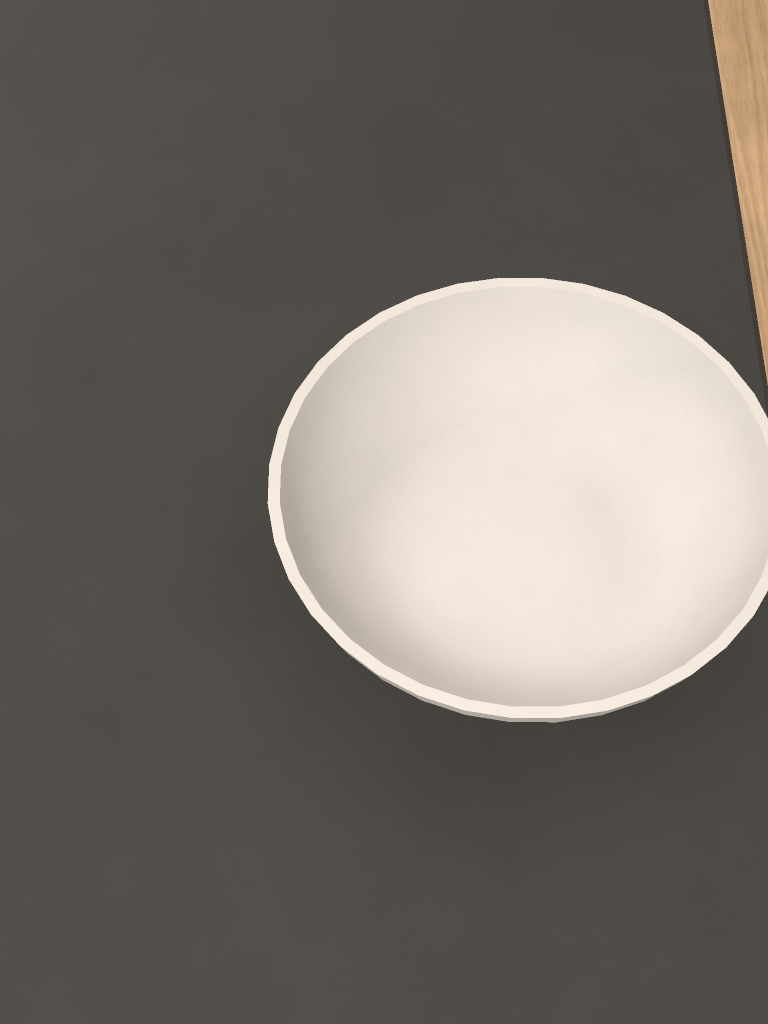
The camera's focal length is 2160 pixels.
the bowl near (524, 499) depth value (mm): 572
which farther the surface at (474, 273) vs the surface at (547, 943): surface at (474, 273)
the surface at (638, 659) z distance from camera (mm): 539
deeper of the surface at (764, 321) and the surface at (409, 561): surface at (764, 321)
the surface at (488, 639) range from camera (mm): 550
